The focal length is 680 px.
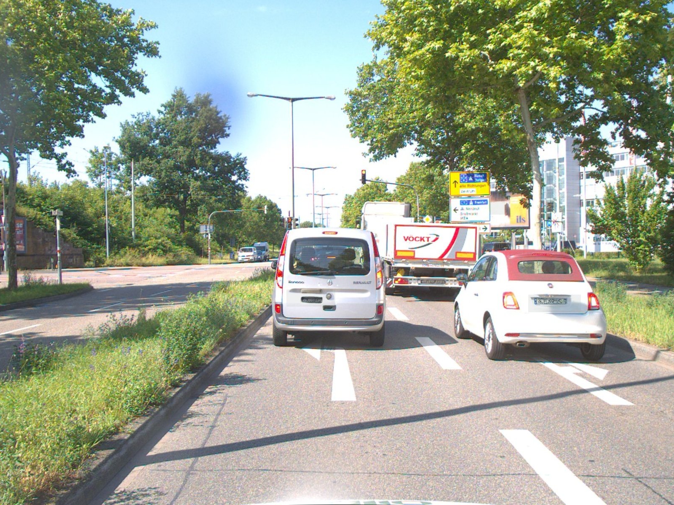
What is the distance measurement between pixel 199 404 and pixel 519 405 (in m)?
3.17

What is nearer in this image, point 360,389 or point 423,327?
point 360,389

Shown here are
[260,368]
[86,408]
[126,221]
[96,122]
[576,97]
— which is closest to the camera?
[86,408]

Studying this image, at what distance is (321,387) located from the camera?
7.42 metres

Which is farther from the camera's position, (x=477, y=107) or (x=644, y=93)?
(x=477, y=107)

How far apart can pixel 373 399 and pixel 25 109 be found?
17.8 metres

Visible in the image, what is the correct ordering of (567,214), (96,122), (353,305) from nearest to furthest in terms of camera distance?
(353,305)
(96,122)
(567,214)

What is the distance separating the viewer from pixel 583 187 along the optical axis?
47.7 meters

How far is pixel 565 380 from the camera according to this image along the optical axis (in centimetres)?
794

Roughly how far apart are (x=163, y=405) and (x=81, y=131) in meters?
24.3

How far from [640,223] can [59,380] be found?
100ft

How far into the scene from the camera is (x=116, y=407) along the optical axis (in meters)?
5.45

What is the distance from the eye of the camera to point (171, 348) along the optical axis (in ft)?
23.8

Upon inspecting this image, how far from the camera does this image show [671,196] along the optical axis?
1024 inches

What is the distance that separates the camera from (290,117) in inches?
1619

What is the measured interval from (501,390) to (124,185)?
227 ft

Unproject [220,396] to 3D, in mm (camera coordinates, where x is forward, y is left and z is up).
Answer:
(7100, 1215, -1426)

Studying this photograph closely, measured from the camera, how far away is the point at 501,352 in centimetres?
916

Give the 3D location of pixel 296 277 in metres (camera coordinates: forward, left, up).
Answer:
(9.92, 0.59, -0.35)

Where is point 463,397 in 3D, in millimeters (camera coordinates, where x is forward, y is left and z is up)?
(7088, -1318, -1436)

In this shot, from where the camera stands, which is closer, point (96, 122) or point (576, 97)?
point (576, 97)

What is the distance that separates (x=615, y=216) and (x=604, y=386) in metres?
27.1

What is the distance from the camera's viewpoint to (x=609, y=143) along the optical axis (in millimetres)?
23342
